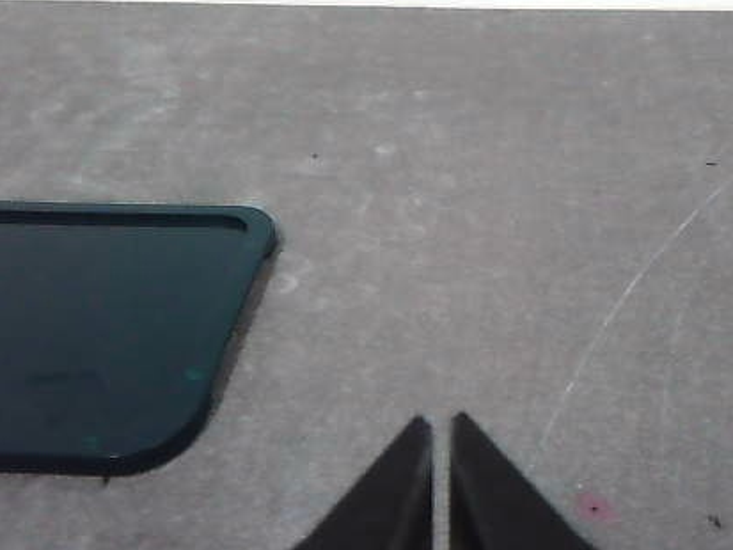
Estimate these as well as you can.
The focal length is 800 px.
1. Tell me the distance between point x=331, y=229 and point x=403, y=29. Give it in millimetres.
306
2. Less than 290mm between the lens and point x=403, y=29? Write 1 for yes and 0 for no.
0
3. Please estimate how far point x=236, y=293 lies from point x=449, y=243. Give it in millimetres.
103
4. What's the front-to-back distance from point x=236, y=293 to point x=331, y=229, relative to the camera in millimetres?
52
